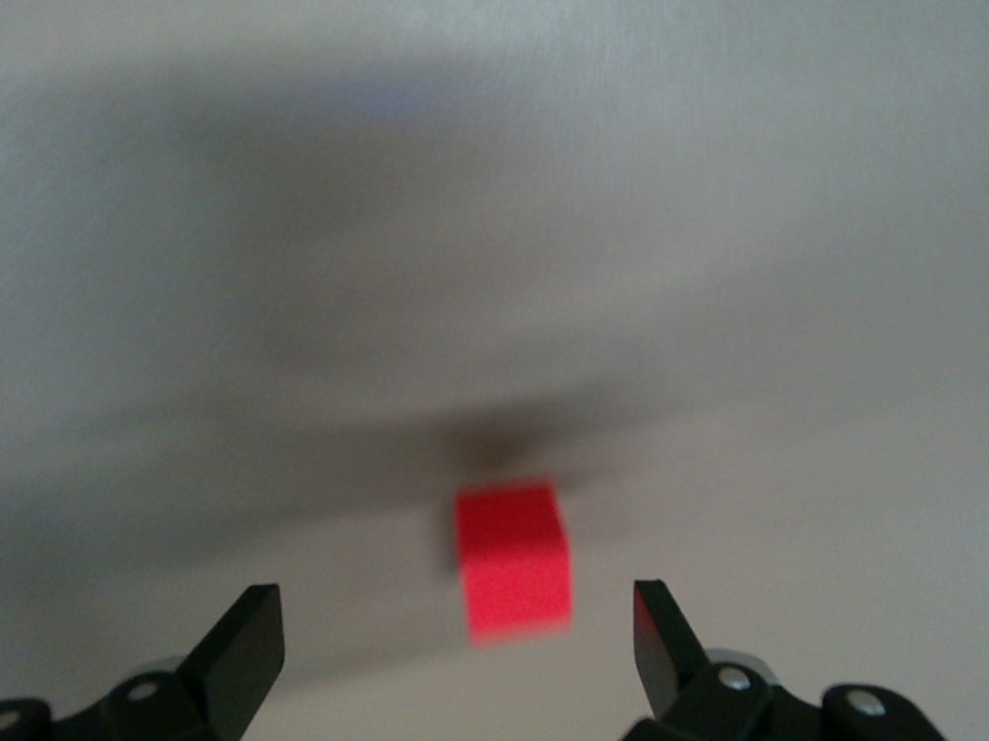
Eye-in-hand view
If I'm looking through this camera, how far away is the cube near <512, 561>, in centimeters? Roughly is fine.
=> About 17 centimeters.
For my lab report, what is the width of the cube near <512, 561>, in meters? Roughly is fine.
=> Roughly 0.03 meters.
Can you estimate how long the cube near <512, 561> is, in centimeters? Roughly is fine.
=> Estimated 5 centimeters.
